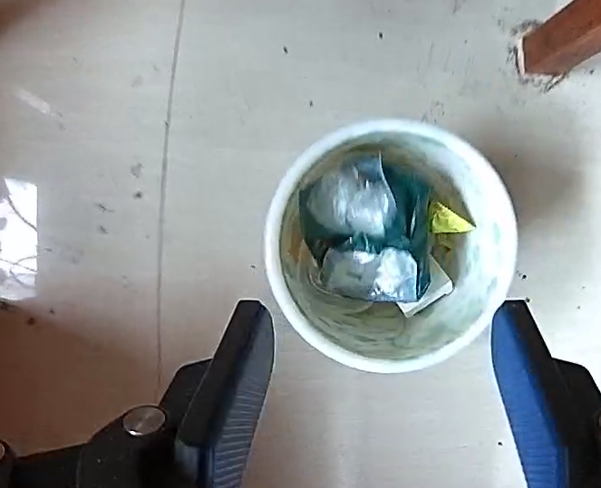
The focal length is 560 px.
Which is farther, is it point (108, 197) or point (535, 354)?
point (108, 197)

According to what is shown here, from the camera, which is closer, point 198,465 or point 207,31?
point 198,465

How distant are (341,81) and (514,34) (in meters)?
0.198

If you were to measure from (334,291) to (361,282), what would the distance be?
0.093 ft

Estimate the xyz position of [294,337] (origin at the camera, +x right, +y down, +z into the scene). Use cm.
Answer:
(-0.7, 8.9, 53.1)

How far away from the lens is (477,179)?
377 mm

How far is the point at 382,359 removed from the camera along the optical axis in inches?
14.77

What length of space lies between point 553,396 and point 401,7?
0.523 m

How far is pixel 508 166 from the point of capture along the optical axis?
1.762ft

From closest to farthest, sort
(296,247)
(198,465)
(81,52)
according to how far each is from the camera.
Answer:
(198,465), (296,247), (81,52)

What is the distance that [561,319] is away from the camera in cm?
54.1

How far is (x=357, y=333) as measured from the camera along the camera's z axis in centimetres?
42.1

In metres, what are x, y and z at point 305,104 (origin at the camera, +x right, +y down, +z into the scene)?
(0.004, -0.134, 0.529)

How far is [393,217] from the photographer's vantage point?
411mm

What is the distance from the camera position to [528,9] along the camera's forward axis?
0.535 meters

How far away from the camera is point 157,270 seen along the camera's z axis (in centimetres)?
52.6

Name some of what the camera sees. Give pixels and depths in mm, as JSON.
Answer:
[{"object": "white round trash bin", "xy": [478, 312], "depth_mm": 374}]

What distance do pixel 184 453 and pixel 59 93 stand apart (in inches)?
20.64
